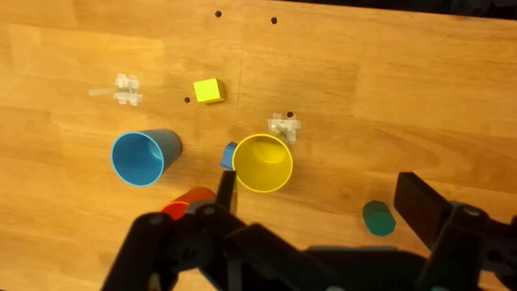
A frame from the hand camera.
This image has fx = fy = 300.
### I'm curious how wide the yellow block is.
about 4.3 cm

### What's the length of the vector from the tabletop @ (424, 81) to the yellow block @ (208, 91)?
about 29.3 cm

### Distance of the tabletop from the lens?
about 39.5 cm

